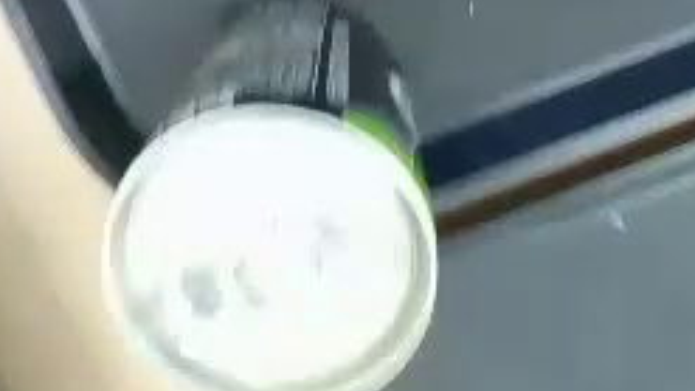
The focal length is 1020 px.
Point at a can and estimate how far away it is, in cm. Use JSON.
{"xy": [268, 232], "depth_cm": 15.1}
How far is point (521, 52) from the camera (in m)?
0.257
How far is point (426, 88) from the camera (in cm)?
26.1
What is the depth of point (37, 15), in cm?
25.3
